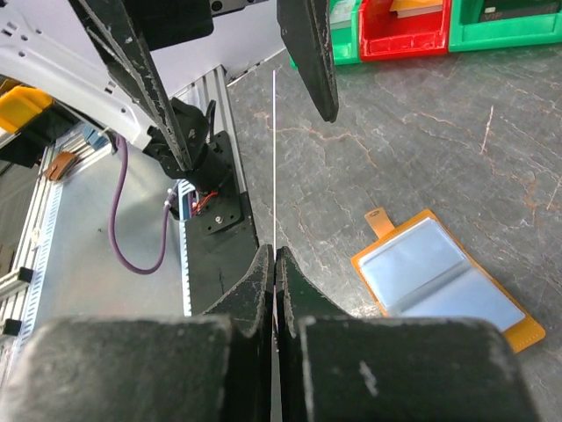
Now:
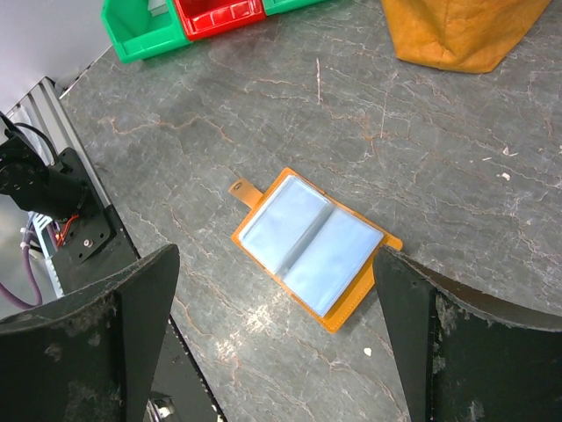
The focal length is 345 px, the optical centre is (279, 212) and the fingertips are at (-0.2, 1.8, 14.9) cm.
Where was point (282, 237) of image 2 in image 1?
[404, 278]
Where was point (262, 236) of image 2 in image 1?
[383, 269]
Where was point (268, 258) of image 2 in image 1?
[383, 292]
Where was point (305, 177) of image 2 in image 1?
[444, 224]
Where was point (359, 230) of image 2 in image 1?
[494, 300]
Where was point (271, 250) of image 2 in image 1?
[389, 286]
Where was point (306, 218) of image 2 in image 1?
[435, 267]
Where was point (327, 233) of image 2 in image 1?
[456, 290]
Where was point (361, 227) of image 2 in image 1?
[497, 297]
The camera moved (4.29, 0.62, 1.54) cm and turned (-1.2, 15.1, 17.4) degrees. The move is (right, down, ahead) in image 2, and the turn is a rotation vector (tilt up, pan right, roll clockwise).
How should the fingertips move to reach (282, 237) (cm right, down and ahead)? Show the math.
Same point in image 1: (404, 278)
Lens distortion: small
Without the rotation = (404, 278) rotated by (1.2, -15.1, -17.4) degrees = (321, 242)
Disparity in x = 321 - 282 = 39 px
Pixels from centre = 321 - 279 = 42 px
Depth = (focal length × move right - pixels from centre × move ahead) / disparity = (345 × 4.29 - 42 × 1.54) / 39 = (1480.05 - 64.68) / 39 = 1415.37 / 39 = 36.3 cm
Right of the camera = (x - centre x) × depth / focal length = (282 - 279) × 36.3 / 345 = 0.3 cm
Down from the camera = (y - centre y) × depth / focal length = (237 - 212) × 36.3 / 345 = 2.6 cm
From the fingertips = (right, down, depth) - fingertips = (0.3, 2.6, 36.3) - (-0.2, 1.8, 14.9) = (0.5, 0.8, 21.4) cm
Between the fingers? no
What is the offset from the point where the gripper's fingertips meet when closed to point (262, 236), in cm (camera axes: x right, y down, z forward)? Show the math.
Same point in image 1: (383, 269)
Lens distortion: small
Without the rotation = (383, 269) rotated by (1.2, -15.1, -17.4) degrees = (301, 240)
Disparity in x = 301 - 262 = 39 px
Pixels from centre = 301 - 279 = 22 px
Depth = (focal length × move right - pixels from centre × move ahead) / disparity = (345 × 4.29 - 22 × 1.54) / 39 = (1480.05 - 33.88) / 39 = 1446.17 / 39 = 37.1 cm
Right of the camera = (x - centre x) × depth / focal length = (262 - 279) × 37.1 / 345 = -1.8 cm
Down from the camera = (y - centre y) × depth / focal length = (236 - 212) × 37.1 / 345 = 2.6 cm
From the fingertips = (right, down, depth) - fingertips = (-1.8, 2.6, 37.1) - (-0.2, 1.8, 14.9) = (-1.6, 0.8, 22.2) cm
Between the fingers? no
